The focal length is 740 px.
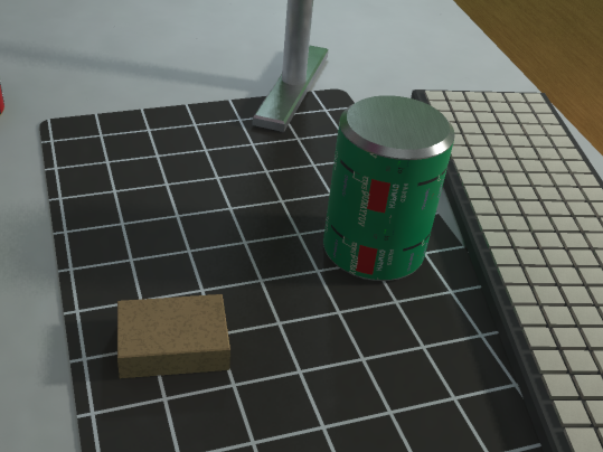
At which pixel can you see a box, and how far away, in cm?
[172, 336], 44.4 cm

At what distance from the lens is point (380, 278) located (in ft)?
1.706

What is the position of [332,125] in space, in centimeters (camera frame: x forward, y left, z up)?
(68.5, -2.8, 9.1)

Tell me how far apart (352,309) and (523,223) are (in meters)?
0.155

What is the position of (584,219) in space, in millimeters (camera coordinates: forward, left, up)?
(575, -213, 4)

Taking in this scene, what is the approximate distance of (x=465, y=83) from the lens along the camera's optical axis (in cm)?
77.3

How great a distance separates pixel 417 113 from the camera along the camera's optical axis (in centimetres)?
49.3

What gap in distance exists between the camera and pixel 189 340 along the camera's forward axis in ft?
1.450

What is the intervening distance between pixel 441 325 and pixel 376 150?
127 millimetres

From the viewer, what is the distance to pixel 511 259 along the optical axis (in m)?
0.532

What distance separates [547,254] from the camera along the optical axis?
0.539m

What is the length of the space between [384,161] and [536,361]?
0.500 ft

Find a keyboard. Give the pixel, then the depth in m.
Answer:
[592, 322], 0.489 m

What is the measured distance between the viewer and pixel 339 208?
1.653 feet

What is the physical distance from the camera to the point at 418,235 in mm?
506

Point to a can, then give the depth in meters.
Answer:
(386,186), 0.471 meters
